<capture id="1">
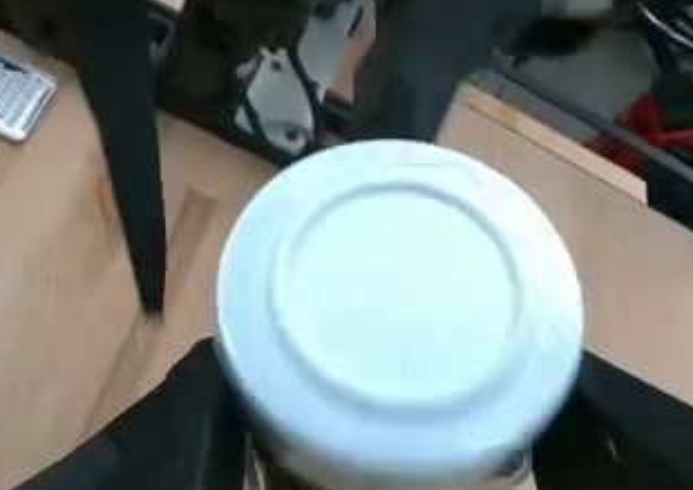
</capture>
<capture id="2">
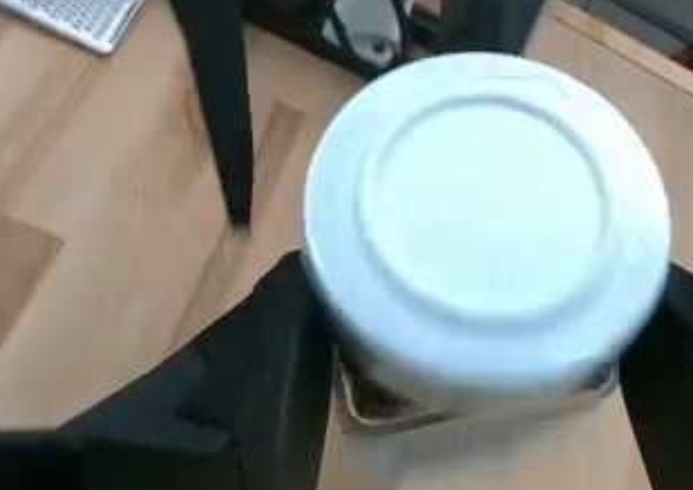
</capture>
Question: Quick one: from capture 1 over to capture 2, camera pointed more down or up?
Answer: down

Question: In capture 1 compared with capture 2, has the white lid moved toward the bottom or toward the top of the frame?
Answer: toward the bottom

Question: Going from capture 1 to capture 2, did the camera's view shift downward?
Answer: yes

